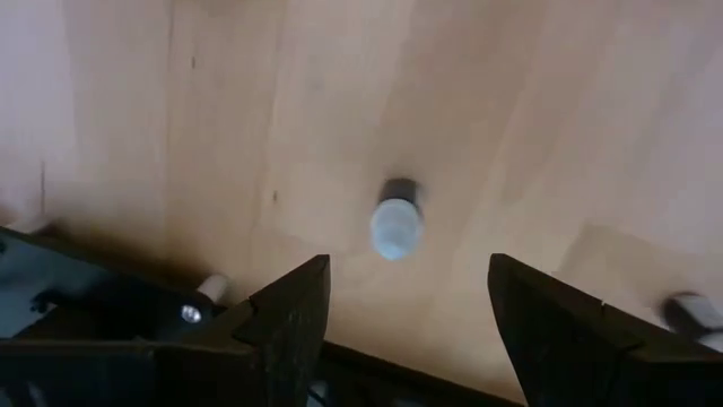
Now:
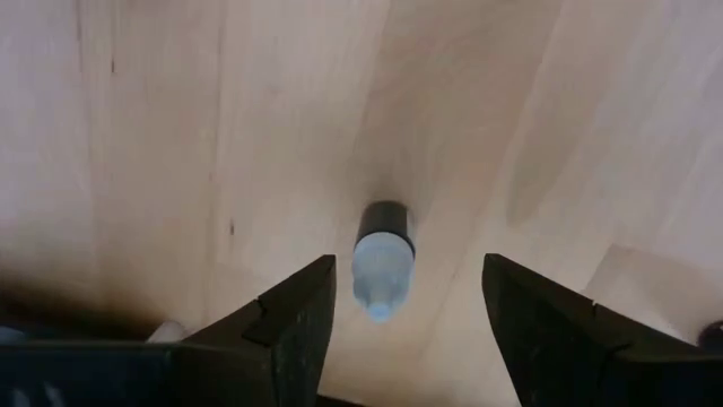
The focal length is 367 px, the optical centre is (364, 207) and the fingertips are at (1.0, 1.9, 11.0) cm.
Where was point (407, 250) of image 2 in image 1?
[415, 214]
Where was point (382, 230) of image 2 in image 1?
[397, 197]
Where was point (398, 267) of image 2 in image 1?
[408, 225]
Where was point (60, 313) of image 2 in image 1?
[130, 261]
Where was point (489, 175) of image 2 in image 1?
[485, 161]
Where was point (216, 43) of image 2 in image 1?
[274, 44]
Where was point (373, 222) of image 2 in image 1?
[389, 191]
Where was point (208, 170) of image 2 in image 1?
[260, 148]
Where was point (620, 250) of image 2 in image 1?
[594, 229]
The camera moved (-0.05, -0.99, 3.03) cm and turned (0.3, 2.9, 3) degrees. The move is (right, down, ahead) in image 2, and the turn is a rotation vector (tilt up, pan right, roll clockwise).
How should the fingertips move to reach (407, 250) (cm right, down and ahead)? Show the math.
Same point in image 1: (415, 214)
Lens distortion: small
Corrected for the turn = (415, 214) rotated by (-0.3, -2.9, -3) degrees = (397, 214)
Shift in y = 214 − 250 = -36 px
Pixels from centre = 214 − 207 = 7 px
Depth = (focal length × move down − pixels from centre × move ahead) / shift = (367 × (-0.99) − 7 × 3.03) / (-36) = (-363.33 − 21.21) / (-36) = -384.54 / (-36) = 10.7 cm
Right of the camera = (x − centre x) × depth / focal length = (407 − 364) × 10.7 / 367 = 1.3 cm
Down from the camera = (y − centre y) × depth / focal length = (250 − 207) × 10.7 / 367 = 1.3 cm
From the fingertips = (right, down, depth) − fingertips = (1.3, 1.3, 10.7) − (1.0, 1.9, 11.0) = (0.3, -0.6, -0.3) cm
Between the fingers? yes
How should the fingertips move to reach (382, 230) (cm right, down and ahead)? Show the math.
Same point in image 1: (397, 197)
Lens distortion: small
Corrected for the turn = (397, 197) rotated by (-0.3, -2.9, -3) degrees = (378, 198)
Shift in y = 198 − 230 = -32 px
Pixels from centre = 198 − 207 = -9 px
Depth = (focal length × move down − pixels from centre × move ahead) / shift = (367 × (-0.99) − (-9) × 3.03) / (-32) = (-363.33 − (-27.27)) / (-32) = -336.06 / (-32) = 10.5 cm
Right of the camera = (x − centre x) × depth / focal length = (382 − 364) × 10.5 / 367 = 0.5 cm
Down from the camera = (y − centre y) × depth / focal length = (230 − 207) × 10.5 / 367 = 0.7 cm
From the fingertips = (right, down, depth) − fingertips = (0.5, 0.7, 10.5) − (1.0, 1.9, 11.0) = (-0.5, -1.2, -0.5) cm
Between the fingers? maybe
